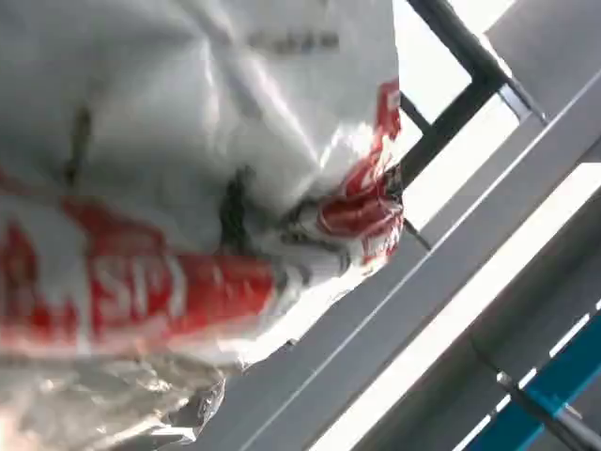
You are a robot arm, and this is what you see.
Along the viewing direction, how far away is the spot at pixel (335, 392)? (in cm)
Somewhere near 304.8cm.

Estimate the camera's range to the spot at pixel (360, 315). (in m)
Close to 3.097m.

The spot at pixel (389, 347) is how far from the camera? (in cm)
Looks like 309.8cm.

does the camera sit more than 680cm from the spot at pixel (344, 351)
No.

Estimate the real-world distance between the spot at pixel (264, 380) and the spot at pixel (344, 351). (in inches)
They're about 24.8in apart.

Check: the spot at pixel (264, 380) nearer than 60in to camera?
No.

